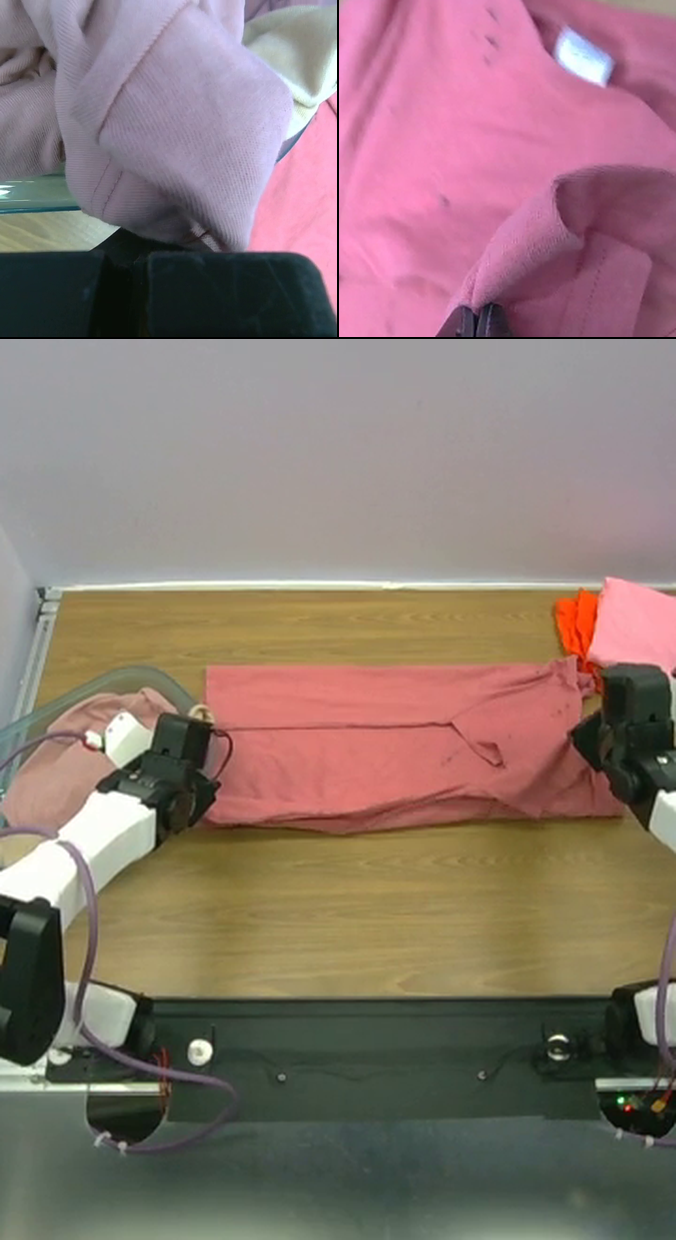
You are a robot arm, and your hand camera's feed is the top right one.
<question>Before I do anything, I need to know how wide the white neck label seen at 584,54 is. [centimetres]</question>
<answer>About 1.6 cm, judging by the image.</answer>
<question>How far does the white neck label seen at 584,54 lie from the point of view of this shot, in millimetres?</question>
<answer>The depth is 256 mm.</answer>
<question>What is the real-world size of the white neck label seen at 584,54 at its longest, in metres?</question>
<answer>That's around 0.031 m.</answer>
